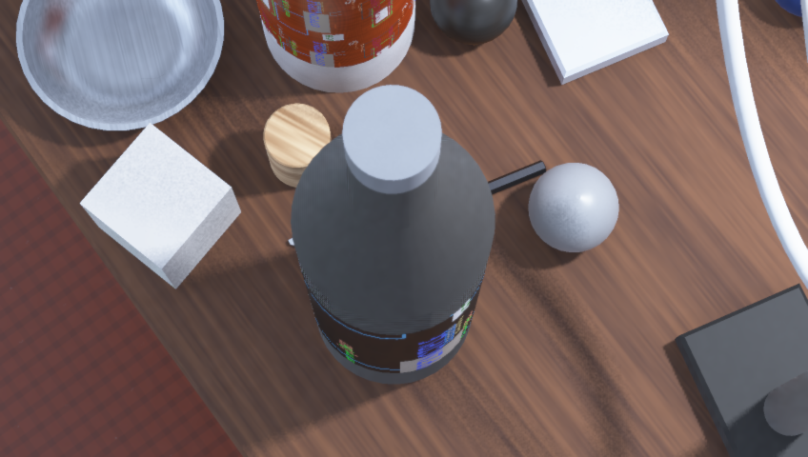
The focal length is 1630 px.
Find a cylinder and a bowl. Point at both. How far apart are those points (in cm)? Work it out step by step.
Cylinder: pixel (294, 140), depth ≈ 76.4 cm
Bowl: pixel (118, 57), depth ≈ 81.0 cm
Difference across the image ≈ 10.1 cm
Depth difference = 81.0 − 76.4 = 4.6 cm
Distance = √(difference across the image² + depth difference²) = √(10.1² + 4.6²) = 11.1 cm
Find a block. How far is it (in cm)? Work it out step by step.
Pixel: (162, 206)
Edge pixels: (126, 248), (199, 161)
Size in the image = √((199 − 126)² + (248 − 161)²) = 114 px
Actual size ≈ 5.2 cm
Distance from the camera = focal length × actual size ÷ size in the image = 1630 × 5.2 ÷ 114 = 74.4 cm
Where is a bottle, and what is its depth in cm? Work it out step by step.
Pixel: (393, 238)
Edge pixels: (291, 209), (488, 258)
Size in the image = √((488 − 291)² + (258 − 209)²) = 203 px
Actual size ≈ 7.5 cm
Distance from the camera = focal length × actual size ÷ size in the image = 1630 × 7.5 ÷ 203 = 60.2 cm
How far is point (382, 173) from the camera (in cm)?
49.0
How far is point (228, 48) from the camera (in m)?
0.81
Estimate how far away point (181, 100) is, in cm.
79.1
